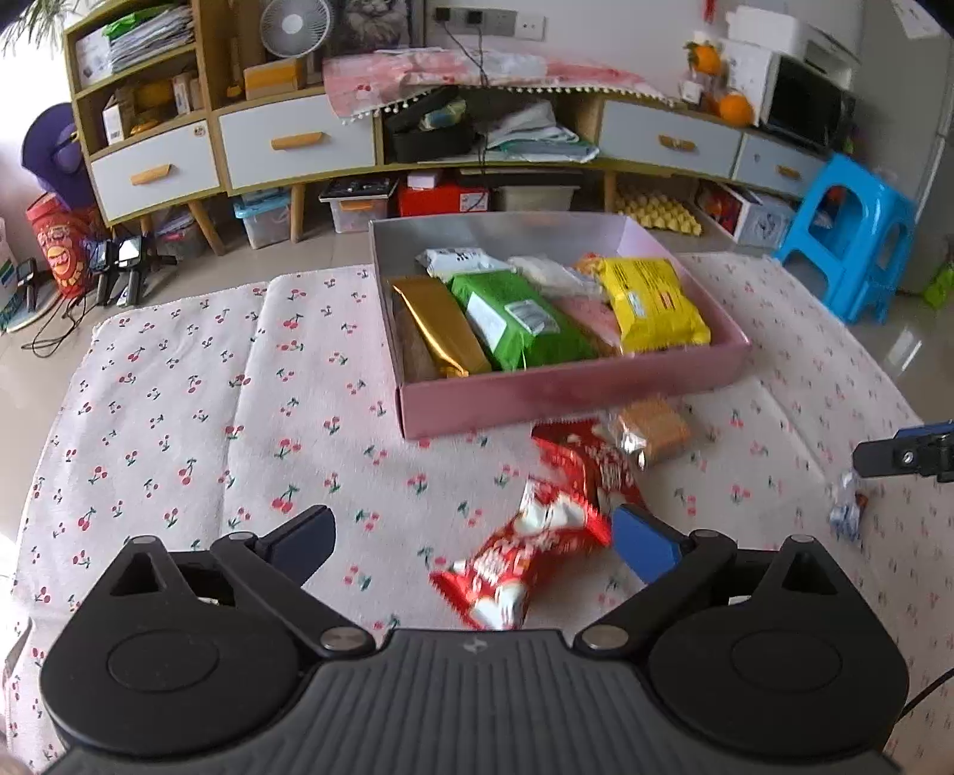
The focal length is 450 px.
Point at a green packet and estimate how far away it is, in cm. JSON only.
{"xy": [522, 332], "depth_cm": 25.5}
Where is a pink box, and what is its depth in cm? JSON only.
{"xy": [439, 407], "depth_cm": 23.7}
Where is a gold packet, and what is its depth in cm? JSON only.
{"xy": [445, 329], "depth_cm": 26.7}
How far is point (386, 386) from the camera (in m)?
0.284
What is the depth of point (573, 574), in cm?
20.4
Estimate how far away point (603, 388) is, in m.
0.261
